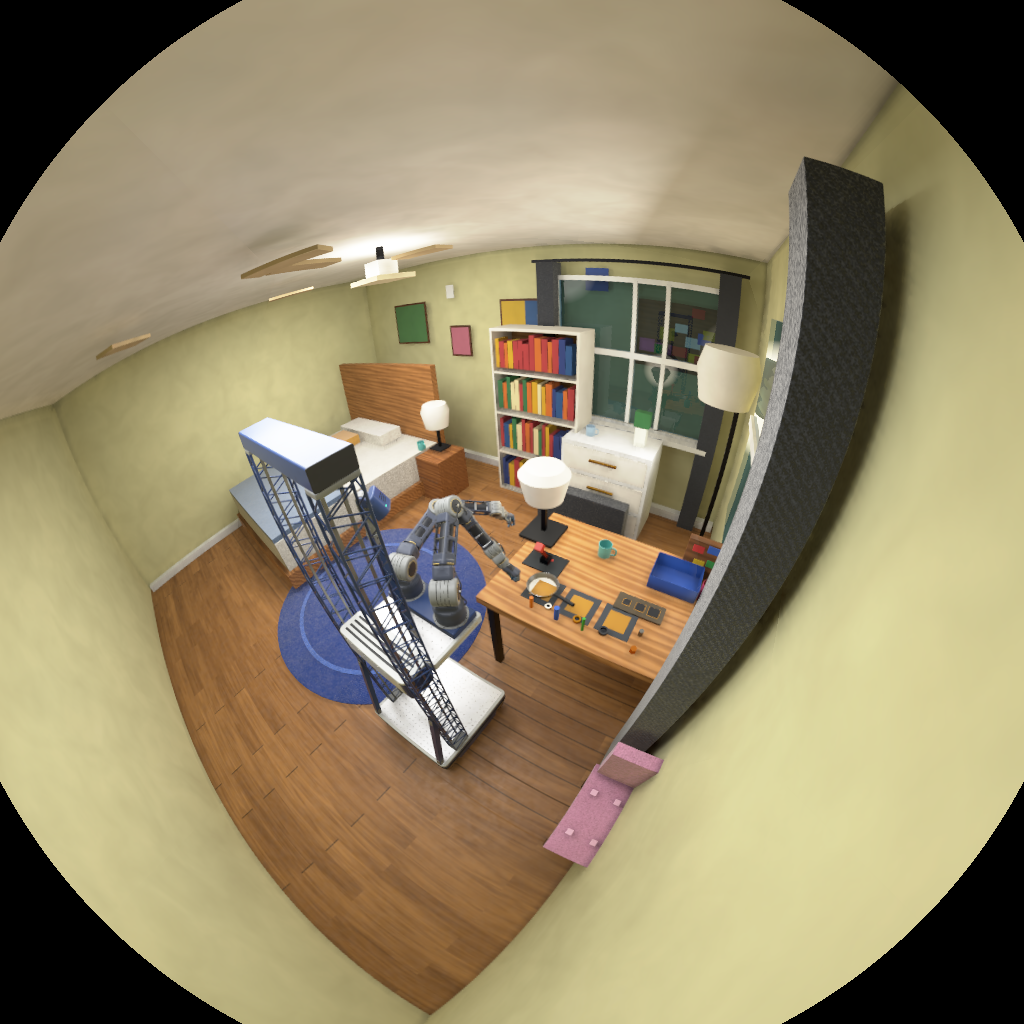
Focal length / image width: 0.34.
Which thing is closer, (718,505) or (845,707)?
(845,707)

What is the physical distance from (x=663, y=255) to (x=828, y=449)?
2927 mm

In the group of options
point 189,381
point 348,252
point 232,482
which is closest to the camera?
point 348,252

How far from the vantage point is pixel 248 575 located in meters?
3.022

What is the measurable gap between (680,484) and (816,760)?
3.485 m

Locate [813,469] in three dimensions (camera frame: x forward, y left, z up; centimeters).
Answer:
(41.6, -49.1, 6.9)

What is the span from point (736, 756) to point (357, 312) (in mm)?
5947

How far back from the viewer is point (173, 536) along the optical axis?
2967 mm

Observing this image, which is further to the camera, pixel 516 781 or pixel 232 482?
pixel 232 482

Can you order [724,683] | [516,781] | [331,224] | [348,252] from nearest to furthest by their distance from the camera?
1. [724,683]
2. [331,224]
3. [516,781]
4. [348,252]

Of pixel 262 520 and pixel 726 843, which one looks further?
pixel 262 520

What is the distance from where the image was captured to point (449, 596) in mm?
1320

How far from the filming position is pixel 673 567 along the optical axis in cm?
193.7

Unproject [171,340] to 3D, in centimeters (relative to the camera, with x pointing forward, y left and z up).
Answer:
(227.1, 391.6, 197.3)

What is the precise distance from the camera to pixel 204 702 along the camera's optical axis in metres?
1.785

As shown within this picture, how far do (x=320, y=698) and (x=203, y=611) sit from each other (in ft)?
6.497

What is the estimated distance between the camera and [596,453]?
297.7 centimetres

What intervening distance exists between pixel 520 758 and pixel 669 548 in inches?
91.96

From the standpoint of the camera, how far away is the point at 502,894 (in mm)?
1029

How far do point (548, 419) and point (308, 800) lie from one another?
371.7 centimetres

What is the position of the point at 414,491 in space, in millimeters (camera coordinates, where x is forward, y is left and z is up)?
(3872, 1113, 234)

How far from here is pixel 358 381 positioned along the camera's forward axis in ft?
14.015

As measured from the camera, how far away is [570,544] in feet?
7.181
